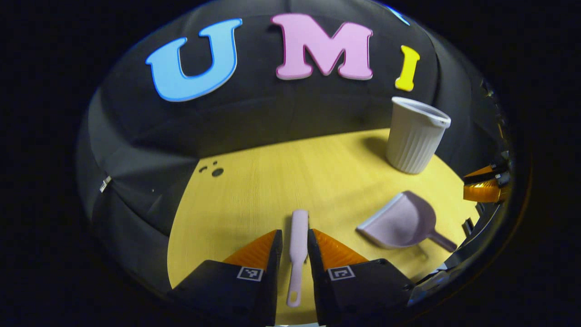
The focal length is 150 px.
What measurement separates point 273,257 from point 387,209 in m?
0.336

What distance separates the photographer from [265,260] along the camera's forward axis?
83 mm

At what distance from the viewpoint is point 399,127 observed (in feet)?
1.121

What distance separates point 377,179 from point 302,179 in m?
0.233

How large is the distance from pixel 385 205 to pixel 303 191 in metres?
0.233

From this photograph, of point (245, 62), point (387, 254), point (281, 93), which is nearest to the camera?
point (387, 254)

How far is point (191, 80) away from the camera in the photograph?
260mm

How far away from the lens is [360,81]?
406 mm

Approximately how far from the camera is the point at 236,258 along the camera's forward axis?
0.082 meters

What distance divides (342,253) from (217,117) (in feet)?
1.571

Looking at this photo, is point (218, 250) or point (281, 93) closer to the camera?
point (218, 250)

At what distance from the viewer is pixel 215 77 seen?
0.291m

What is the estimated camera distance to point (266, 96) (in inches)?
15.63

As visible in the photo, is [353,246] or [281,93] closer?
[353,246]

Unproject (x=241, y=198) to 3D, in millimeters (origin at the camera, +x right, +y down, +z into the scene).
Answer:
(-142, 113, 393)

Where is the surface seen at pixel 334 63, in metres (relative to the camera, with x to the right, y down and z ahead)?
(0.138, -0.357, 0.341)

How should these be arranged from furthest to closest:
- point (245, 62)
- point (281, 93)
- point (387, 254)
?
1. point (281, 93)
2. point (245, 62)
3. point (387, 254)

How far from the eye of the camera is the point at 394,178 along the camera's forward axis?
0.380m

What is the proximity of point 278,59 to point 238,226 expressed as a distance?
0.521 m

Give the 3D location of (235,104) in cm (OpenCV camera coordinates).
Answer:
(-16.6, -20.3, 38.6)

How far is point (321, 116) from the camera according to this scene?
51.1 cm

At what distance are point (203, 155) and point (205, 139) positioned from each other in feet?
0.278

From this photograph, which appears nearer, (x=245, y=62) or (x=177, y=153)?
(x=245, y=62)
